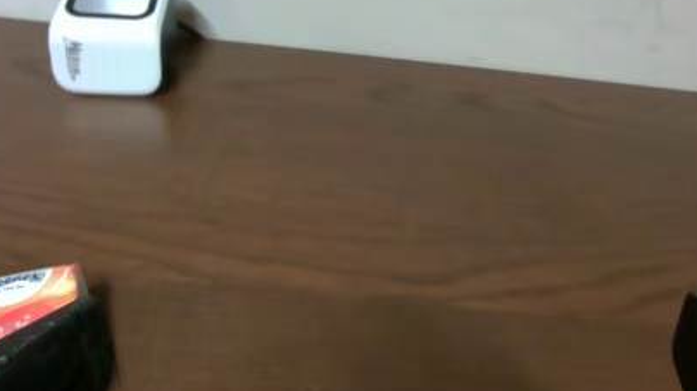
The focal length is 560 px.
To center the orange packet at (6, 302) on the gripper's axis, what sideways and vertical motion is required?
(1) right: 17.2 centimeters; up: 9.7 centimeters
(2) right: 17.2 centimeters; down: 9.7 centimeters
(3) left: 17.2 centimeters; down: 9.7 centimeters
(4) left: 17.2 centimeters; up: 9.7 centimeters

(3) left: 17.2 centimeters; down: 9.7 centimeters

